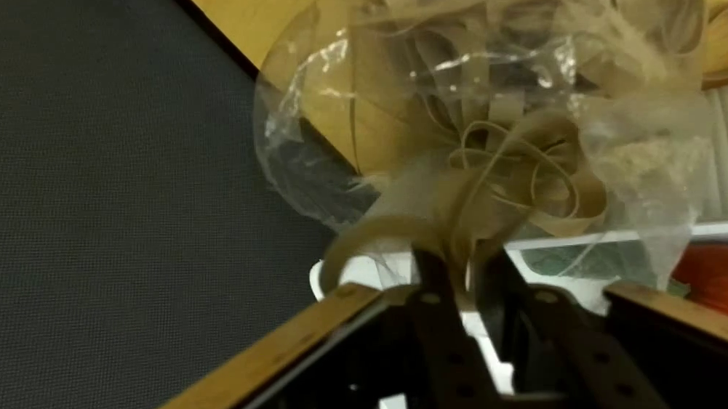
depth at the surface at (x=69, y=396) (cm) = 34.5
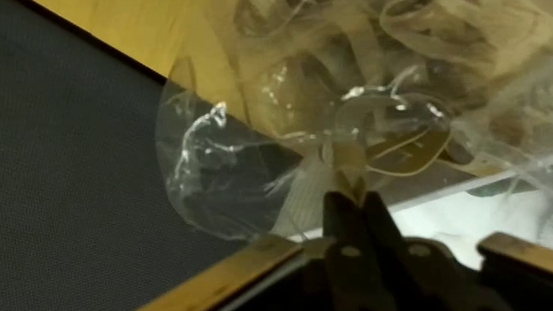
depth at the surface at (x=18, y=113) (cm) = 47.1
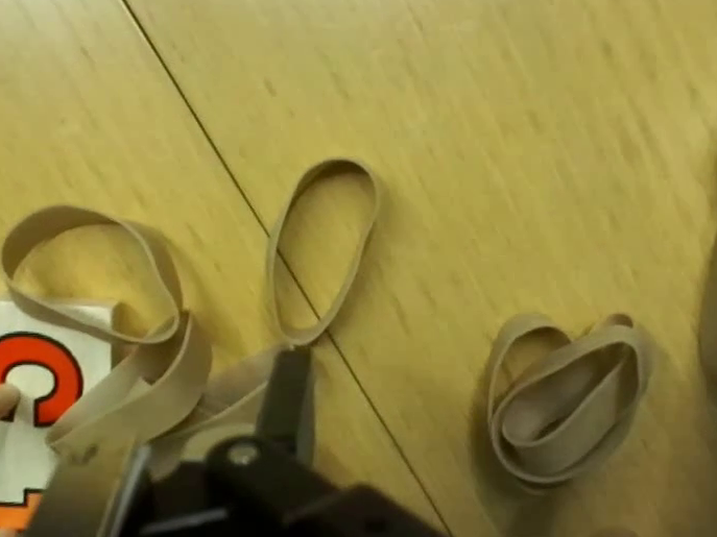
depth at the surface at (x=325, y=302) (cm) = 22.0
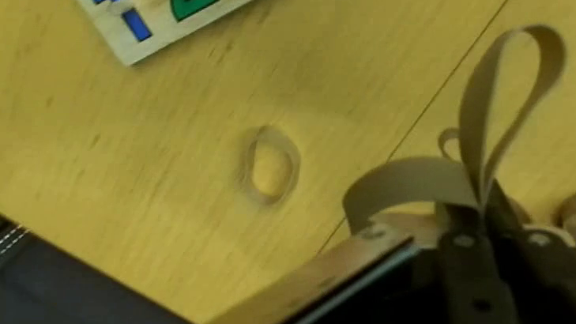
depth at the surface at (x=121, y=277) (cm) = 43.4
